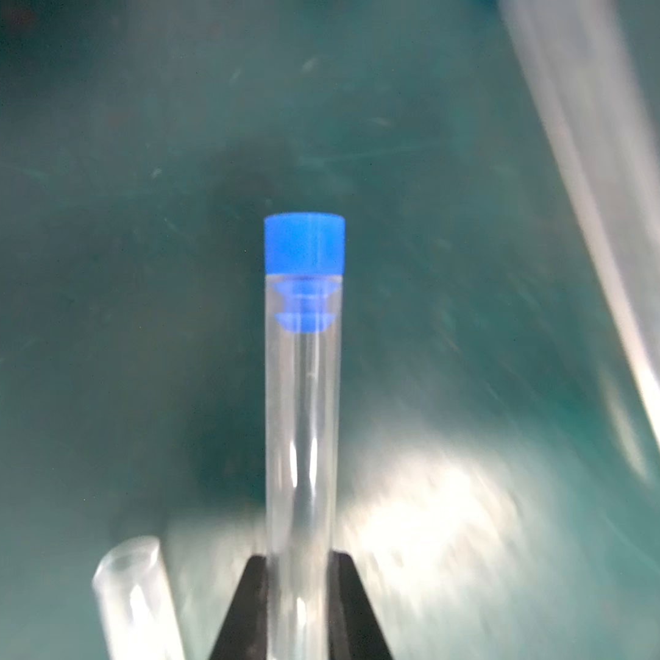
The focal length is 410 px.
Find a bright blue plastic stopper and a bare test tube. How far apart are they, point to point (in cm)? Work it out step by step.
Bright blue plastic stopper: at (301, 237), depth ≈ 8.0 cm
Bare test tube: at (130, 582), depth ≈ 11.1 cm
Offset in the image plane ≈ 9.1 cm
Depth offset = 11.1 − 8.0 = 3.1 cm
Straight-line distance = √(offset in the image plane² + depth offset²) = √(9.1² + 3.1²) = 9.6 cm
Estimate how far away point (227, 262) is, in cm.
10.1
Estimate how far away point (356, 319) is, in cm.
10.4
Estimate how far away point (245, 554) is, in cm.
11.2
